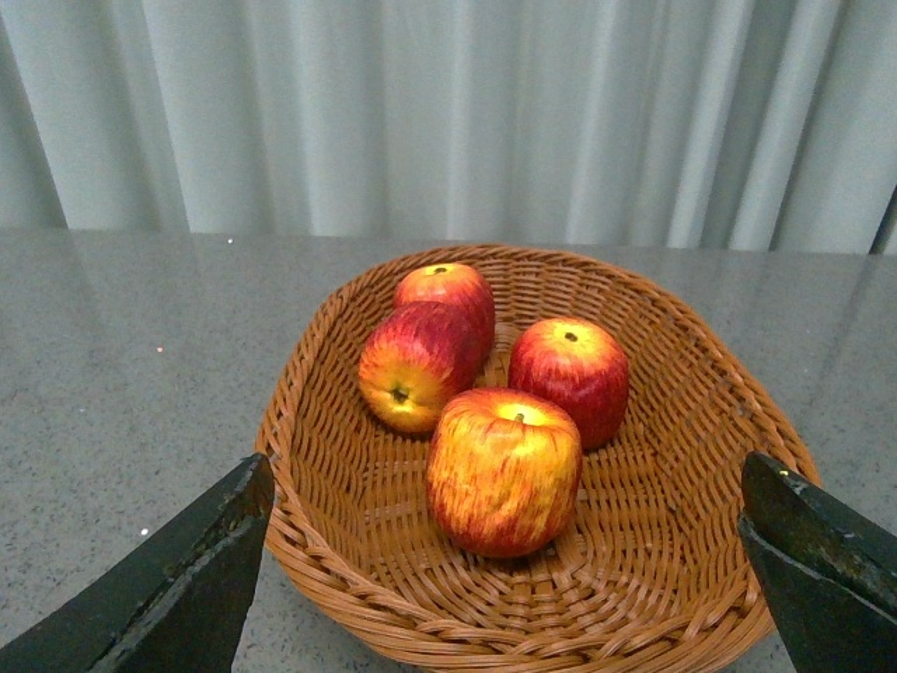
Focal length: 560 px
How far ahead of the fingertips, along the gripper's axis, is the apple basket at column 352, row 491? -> 12.7 centimeters
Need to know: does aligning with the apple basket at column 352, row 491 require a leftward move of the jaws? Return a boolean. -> true
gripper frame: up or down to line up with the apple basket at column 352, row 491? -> down
